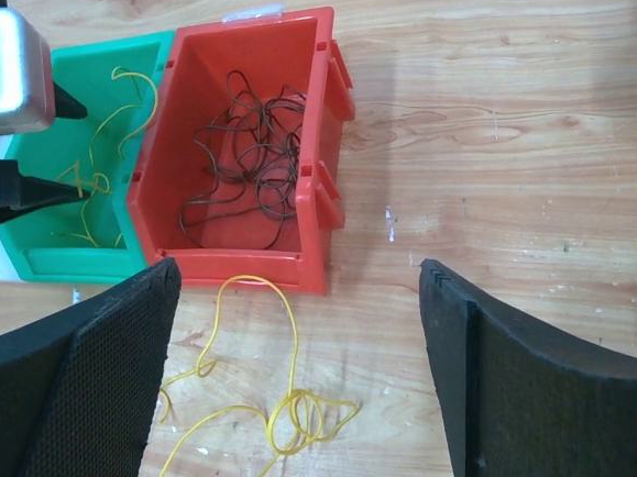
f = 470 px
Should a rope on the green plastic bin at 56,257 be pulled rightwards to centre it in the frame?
Yes

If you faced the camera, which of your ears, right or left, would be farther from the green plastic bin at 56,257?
Left

